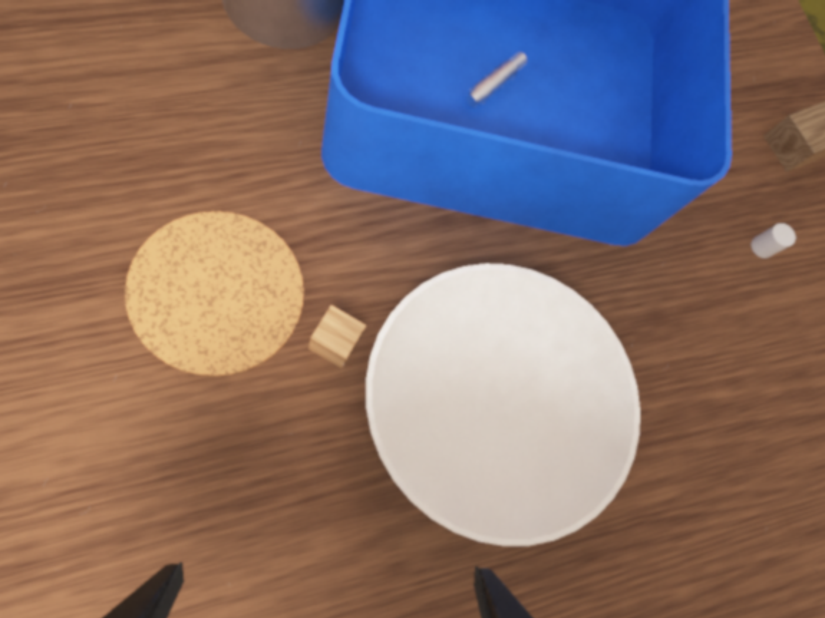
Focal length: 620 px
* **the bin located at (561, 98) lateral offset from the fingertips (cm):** 14 right
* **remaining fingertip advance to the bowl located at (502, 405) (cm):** 22
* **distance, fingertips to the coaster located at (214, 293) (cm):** 24
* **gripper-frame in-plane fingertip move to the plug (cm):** 9 right / 14 up
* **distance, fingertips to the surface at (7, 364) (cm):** 27
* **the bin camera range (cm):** 43
